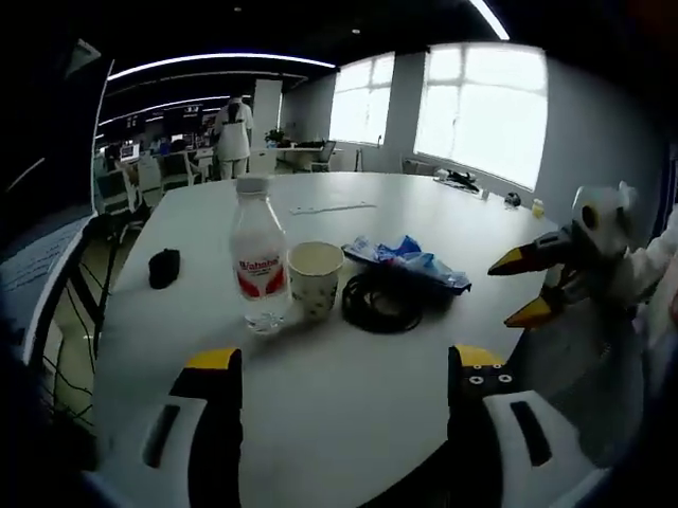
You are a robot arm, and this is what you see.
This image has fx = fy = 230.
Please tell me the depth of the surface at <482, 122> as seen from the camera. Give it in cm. 194.1 centimeters
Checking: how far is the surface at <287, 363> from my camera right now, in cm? 21.1 centimeters
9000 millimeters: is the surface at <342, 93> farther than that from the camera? no
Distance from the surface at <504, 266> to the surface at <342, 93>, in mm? 4962 millimeters
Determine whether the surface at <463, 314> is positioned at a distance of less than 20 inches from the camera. yes
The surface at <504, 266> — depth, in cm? 20.7 centimeters
